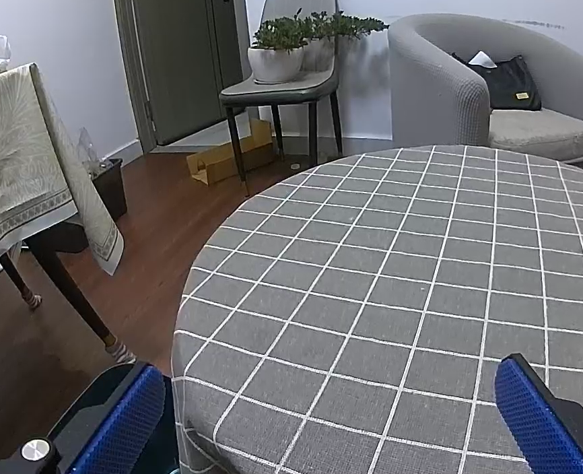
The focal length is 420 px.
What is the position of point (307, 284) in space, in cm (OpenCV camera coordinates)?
(1.2, 3.4, 29.6)

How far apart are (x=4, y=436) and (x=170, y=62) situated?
2.313 m

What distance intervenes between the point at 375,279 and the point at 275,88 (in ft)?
4.321

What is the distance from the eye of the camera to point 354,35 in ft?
4.747

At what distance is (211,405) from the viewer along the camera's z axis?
0.212m

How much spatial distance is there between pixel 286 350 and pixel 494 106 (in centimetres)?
132.0

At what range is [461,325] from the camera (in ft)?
0.780

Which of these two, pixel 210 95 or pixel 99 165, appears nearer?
pixel 99 165

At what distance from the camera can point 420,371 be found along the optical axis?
0.698 feet

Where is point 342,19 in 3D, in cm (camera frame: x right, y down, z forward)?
(18.1, -83.6, 142.7)

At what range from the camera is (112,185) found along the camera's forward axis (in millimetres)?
1626

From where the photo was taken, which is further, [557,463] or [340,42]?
[340,42]

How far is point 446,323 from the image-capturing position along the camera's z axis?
0.794ft

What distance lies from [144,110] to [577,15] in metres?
2.389

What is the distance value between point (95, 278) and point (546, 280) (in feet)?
4.484

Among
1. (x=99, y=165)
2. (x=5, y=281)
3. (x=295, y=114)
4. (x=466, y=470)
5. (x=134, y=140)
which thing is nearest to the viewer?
(x=466, y=470)

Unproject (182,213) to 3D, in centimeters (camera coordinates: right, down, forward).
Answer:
(-44.6, -9.4, 164.3)

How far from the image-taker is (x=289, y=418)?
199mm

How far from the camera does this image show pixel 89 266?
4.527 ft

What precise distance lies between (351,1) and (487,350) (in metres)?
1.718

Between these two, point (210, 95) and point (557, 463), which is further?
point (210, 95)

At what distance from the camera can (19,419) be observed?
0.792 metres

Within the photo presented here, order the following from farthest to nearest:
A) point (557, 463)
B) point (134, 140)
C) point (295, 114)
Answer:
point (134, 140)
point (295, 114)
point (557, 463)
